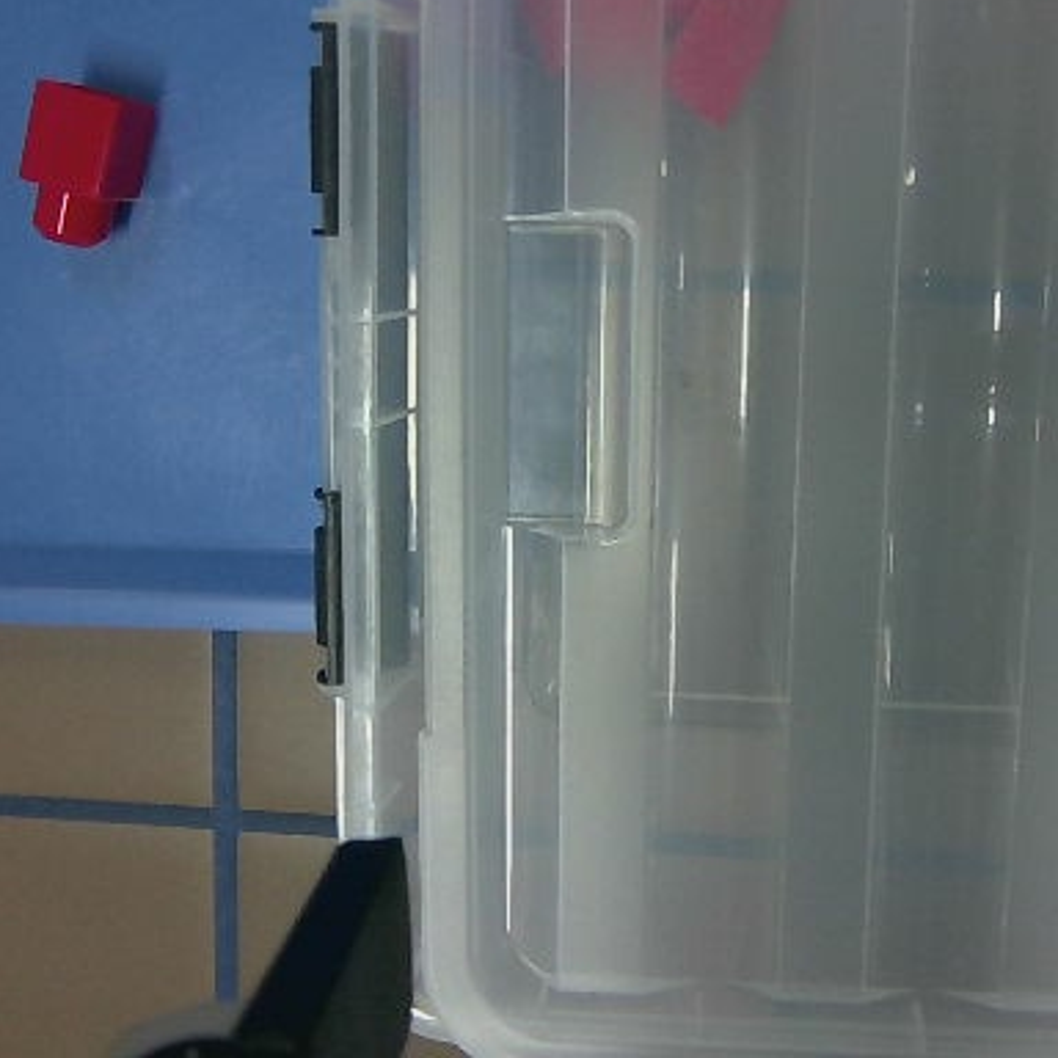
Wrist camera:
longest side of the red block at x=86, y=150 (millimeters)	57
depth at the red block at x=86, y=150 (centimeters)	46
